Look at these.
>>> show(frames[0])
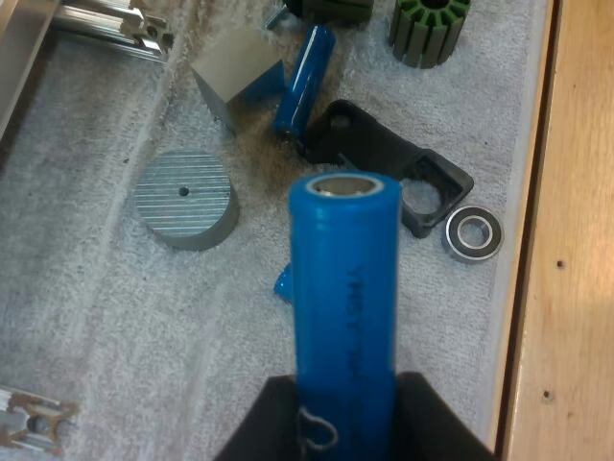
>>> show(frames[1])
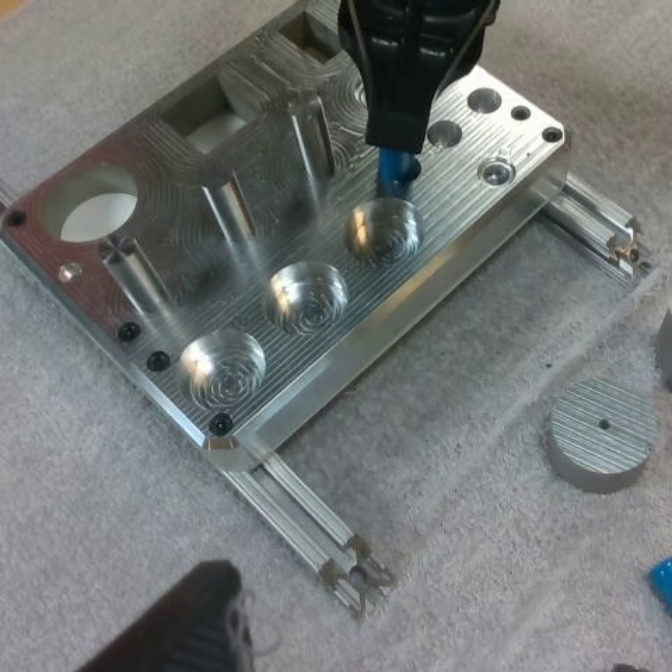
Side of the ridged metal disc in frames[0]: left.
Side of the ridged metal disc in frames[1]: right.
